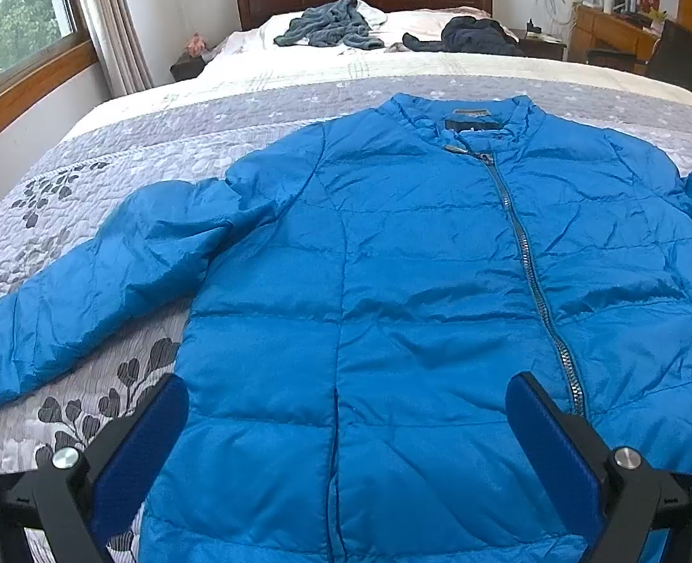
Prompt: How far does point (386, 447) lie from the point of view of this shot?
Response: Point (386, 447) sits about 168 millimetres away.

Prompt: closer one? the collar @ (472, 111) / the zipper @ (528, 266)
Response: The zipper is nearer the lens.

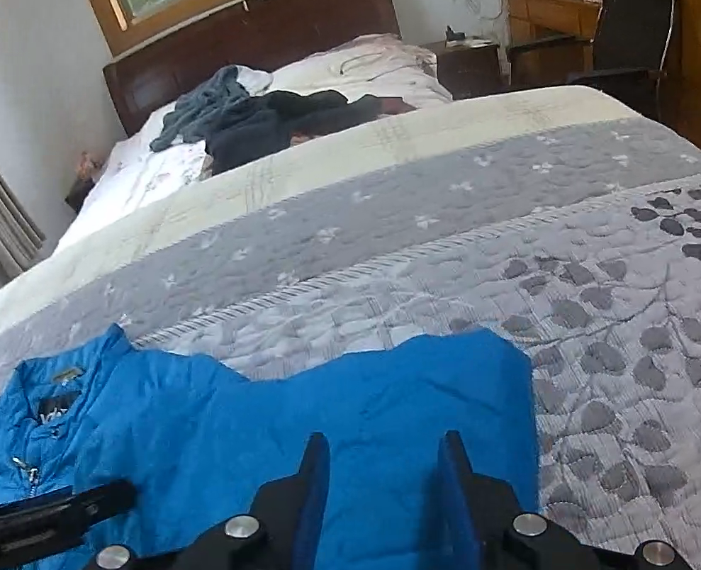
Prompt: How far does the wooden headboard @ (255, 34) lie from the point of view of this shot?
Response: The wooden headboard @ (255, 34) sits about 2228 millimetres away.

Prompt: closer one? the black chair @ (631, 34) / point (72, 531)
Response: Point (72, 531) is nearer the lens.

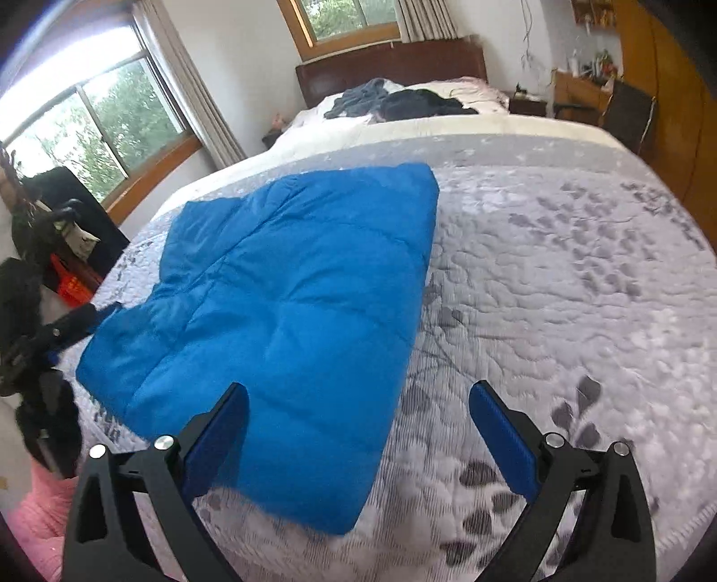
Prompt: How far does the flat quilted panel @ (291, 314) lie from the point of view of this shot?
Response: The flat quilted panel @ (291, 314) sits about 153 millimetres away.

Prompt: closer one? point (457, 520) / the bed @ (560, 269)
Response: Point (457, 520) is nearer the lens.

